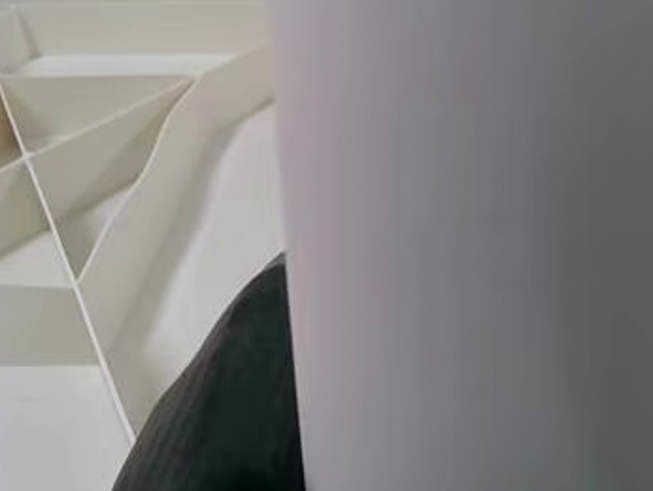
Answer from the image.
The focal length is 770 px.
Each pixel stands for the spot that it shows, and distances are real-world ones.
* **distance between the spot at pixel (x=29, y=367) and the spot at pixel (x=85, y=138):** 129 mm
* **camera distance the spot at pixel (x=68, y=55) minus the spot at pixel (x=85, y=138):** 119 mm
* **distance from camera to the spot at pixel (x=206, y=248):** 297 mm
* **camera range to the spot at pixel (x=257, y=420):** 63 mm
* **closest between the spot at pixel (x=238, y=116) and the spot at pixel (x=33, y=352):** The spot at pixel (x=33, y=352)
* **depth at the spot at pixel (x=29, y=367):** 249 mm
